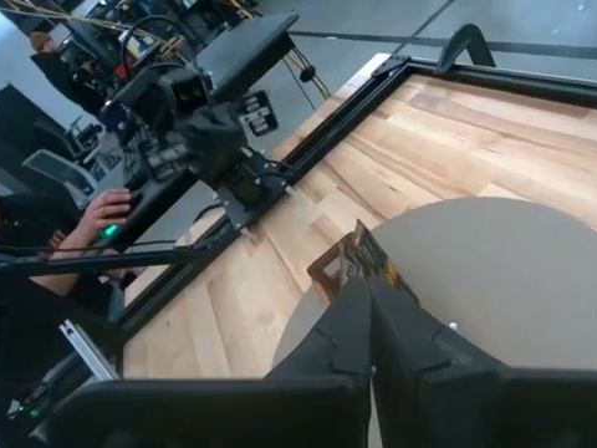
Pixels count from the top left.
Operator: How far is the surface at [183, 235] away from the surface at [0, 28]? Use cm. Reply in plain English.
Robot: The surface at [183, 235] and the surface at [0, 28] are 506 cm apart.
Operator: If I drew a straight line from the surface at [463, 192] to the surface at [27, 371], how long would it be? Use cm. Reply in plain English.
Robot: In the real scene, the surface at [463, 192] and the surface at [27, 371] are separated by 84 cm, point to point.
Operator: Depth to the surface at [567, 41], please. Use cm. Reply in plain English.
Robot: The surface at [567, 41] is at a depth of 179 cm.
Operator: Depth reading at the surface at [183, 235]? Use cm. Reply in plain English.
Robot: The surface at [183, 235] has a depth from the camera of 89 cm.
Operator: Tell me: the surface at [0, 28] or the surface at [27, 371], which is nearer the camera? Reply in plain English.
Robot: The nearer to the camera, of the surface at [0, 28] and the surface at [27, 371], is the surface at [27, 371].
